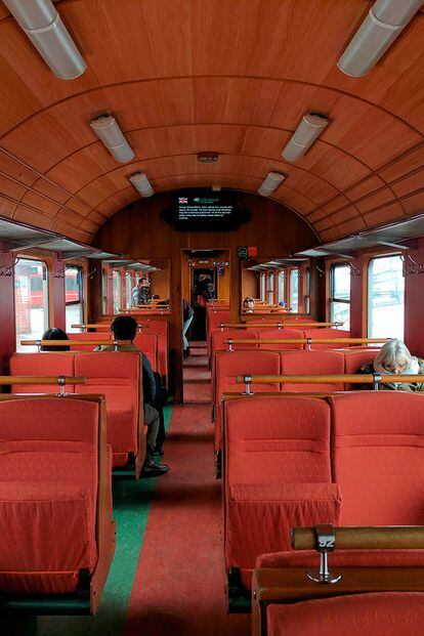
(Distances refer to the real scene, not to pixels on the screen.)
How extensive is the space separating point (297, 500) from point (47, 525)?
1.11 m

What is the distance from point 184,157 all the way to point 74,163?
5.46 feet

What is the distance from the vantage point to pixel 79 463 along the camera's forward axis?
9.36ft

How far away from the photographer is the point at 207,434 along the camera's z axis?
23.2ft

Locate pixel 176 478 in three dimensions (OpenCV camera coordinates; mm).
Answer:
(-366, 1667, 5410)

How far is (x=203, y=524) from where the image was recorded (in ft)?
14.1

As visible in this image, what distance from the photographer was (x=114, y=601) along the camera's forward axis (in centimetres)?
321

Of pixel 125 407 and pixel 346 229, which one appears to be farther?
pixel 346 229

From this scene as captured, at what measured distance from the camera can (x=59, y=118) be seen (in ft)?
14.9

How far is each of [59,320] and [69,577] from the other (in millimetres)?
6203

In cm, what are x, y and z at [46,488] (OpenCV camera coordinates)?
(-74, 76, 232)

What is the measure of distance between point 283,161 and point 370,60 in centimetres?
356

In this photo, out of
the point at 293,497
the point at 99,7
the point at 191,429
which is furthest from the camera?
the point at 191,429

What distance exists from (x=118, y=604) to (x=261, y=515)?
4.75 ft

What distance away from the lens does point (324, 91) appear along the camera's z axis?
4.15 meters

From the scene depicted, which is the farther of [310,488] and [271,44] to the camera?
[271,44]

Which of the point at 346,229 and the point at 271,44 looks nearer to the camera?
the point at 271,44

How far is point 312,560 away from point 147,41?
3.27 m

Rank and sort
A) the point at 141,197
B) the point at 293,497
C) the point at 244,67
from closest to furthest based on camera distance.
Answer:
the point at 293,497 < the point at 244,67 < the point at 141,197

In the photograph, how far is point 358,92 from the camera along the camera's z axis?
400 centimetres

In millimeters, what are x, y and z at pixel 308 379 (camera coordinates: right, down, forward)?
(598, 380, 3225)

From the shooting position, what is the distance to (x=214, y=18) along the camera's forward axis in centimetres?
314

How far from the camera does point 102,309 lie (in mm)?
9797
